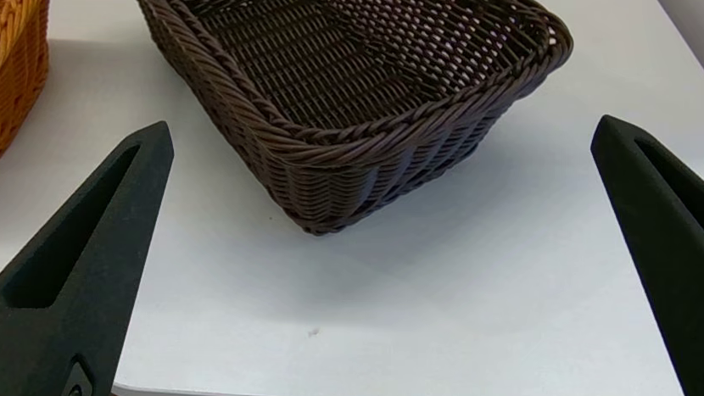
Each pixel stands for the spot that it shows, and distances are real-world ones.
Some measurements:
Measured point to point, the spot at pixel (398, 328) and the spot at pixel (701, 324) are 24.1 centimeters apart.
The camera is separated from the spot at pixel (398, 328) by 32.7 centimeters.
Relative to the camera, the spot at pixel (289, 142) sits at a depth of 27.4 centimeters.
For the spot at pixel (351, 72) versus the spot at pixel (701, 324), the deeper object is the spot at pixel (351, 72).
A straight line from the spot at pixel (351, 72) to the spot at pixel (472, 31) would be 10.5 centimeters long.
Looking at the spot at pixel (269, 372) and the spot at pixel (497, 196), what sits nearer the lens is the spot at pixel (269, 372).
